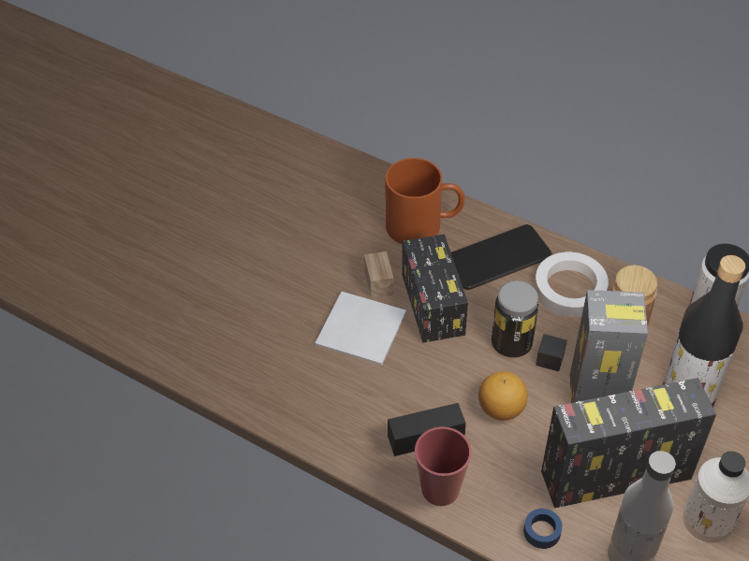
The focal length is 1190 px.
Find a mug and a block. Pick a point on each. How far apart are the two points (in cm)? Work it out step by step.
Mug: at (420, 209), depth ≈ 183.0 cm
Block: at (550, 352), depth ≈ 171.4 cm
Difference in the image plane ≈ 28.0 cm
Depth difference = 183.0 - 171.4 = 11.6 cm
Distance = √(difference in the image plane² + depth difference²) = √(28.0² + 11.6²) = 30.3 cm
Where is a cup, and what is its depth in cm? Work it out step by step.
Pixel: (442, 458)
Edge pixels: (443, 427), (443, 505)
Apparent size = 505 - 427 = 78 px
Actual size ≈ 10.7 cm
Depth = focal length × actual size / apparent size = 1190 × 10.7 / 78 = 163.2 cm
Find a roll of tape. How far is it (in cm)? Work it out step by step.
Pixel: (538, 539)
Edge pixels: (538, 547), (547, 509)
Apparent size = √((547 - 538)² + (547 - 509)²) = 39 px
Actual size ≈ 5.1 cm
Depth = focal length × actual size / apparent size = 1190 × 5.1 / 39 = 155.6 cm
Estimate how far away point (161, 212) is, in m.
1.944
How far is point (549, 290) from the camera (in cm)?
180.2
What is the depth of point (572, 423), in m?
1.489
